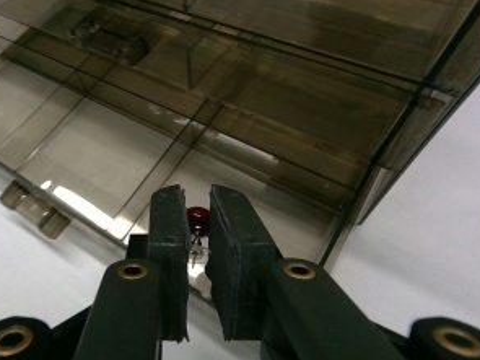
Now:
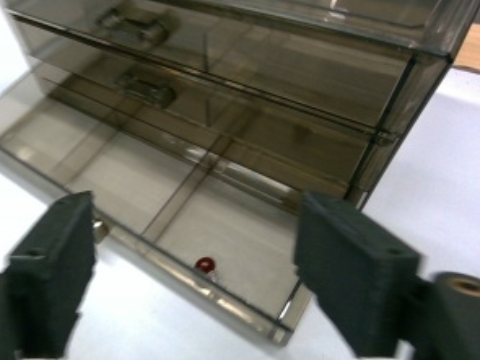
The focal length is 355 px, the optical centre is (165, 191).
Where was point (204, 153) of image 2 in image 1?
[186, 123]
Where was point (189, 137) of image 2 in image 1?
[169, 103]
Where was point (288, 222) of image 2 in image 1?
[289, 206]
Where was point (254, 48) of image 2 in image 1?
out of view
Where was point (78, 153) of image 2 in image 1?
[36, 125]
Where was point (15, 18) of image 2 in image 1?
out of view
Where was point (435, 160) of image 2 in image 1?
[462, 129]
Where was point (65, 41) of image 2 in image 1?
out of view
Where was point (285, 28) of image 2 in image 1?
out of view
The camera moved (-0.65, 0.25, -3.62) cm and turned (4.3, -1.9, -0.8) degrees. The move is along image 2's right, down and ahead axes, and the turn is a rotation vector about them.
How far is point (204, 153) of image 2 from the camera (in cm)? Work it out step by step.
In image 1: (186, 123)
Lens distortion: small
Corrected for the turn = (186, 123) rotated by (-4.3, 1.9, 0.8) degrees = (198, 151)
Disparity in x = 198 - 204 = -6 px, too small to triangulate
Depth ≈ 20.4 cm
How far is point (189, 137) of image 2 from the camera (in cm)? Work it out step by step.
In image 1: (169, 103)
Lens distortion: small
Corrected for the turn = (169, 103) rotated by (-4.3, 1.9, 0.8) degrees = (182, 131)
Disparity in x = 182 - 189 = -7 px, too small to triangulate
Depth ≈ 20.1 cm
